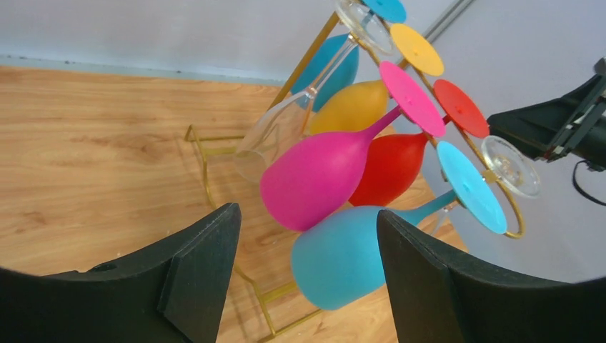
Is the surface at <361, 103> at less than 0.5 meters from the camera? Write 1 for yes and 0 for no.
1
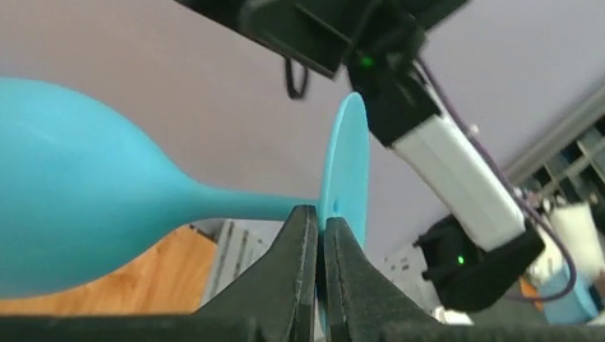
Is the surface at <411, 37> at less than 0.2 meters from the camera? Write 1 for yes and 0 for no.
0
